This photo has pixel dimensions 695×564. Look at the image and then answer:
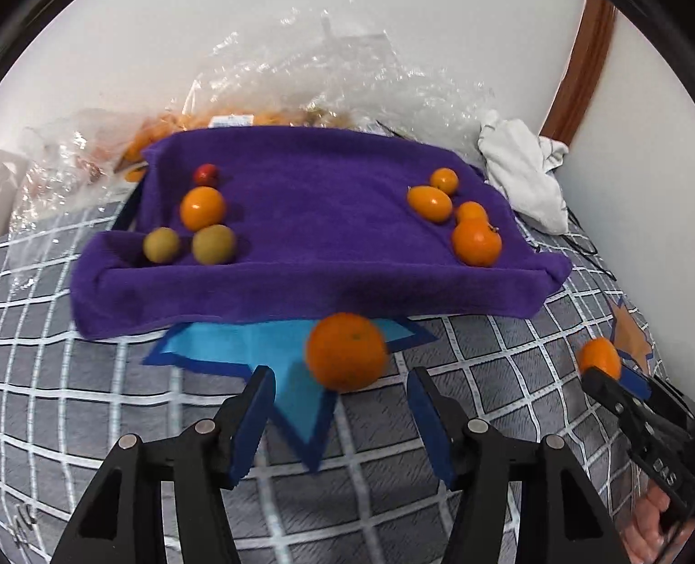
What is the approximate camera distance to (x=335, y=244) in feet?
0.66

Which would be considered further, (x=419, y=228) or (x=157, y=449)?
(x=419, y=228)

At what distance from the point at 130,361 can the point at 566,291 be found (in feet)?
1.22

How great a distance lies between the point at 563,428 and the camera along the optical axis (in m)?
0.14

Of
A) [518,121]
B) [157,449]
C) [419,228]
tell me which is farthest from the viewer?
[518,121]

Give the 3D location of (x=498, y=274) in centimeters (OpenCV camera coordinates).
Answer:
(10.3, -0.6, 17.2)

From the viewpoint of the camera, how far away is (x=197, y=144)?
0.23m

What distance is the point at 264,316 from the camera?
150 mm

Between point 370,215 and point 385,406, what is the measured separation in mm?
156

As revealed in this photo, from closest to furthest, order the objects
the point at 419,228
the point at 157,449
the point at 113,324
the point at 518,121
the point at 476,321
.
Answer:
the point at 157,449
the point at 113,324
the point at 476,321
the point at 419,228
the point at 518,121

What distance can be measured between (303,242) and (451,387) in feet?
0.45

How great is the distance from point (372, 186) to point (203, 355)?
21.3 cm

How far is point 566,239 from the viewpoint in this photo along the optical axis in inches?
12.96

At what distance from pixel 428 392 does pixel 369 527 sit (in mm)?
78

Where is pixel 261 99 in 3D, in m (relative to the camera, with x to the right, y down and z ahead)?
(-0.110, -0.241, 0.297)

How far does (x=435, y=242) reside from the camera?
0.748 feet

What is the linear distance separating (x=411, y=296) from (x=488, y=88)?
0.49 m

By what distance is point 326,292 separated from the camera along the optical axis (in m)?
0.15

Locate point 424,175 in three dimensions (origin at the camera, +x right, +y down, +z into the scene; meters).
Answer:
(0.088, -0.123, 0.298)

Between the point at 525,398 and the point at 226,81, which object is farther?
the point at 226,81

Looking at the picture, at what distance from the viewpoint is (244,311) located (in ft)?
0.47

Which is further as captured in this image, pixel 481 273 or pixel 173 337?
pixel 481 273

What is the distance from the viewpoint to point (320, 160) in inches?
10.93
